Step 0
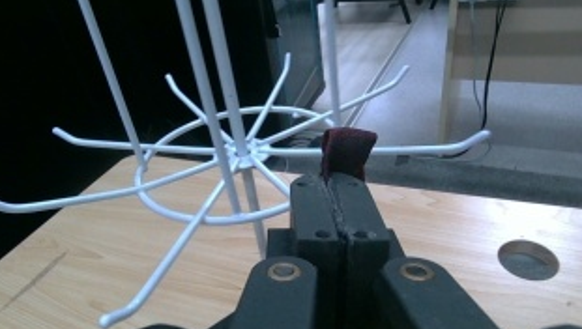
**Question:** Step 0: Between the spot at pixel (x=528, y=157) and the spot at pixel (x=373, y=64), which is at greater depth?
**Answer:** Farther: the spot at pixel (x=373, y=64)

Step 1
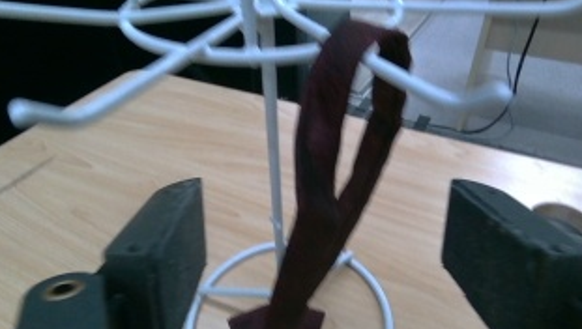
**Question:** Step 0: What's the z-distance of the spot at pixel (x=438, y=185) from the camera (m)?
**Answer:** The depth is 1.50 m.

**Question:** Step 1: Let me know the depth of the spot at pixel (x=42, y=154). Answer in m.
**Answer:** It's 0.44 m away.

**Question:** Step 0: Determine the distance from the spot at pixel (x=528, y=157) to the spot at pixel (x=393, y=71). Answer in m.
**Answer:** ~1.00 m

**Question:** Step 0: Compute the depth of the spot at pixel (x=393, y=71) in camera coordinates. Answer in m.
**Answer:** Somewhere near 2.36 m.

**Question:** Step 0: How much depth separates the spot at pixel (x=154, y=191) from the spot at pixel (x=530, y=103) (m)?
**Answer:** 1.33 m.

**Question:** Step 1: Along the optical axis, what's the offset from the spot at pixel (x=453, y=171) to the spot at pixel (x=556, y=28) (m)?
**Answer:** The spot at pixel (x=556, y=28) is 0.84 m farther back.

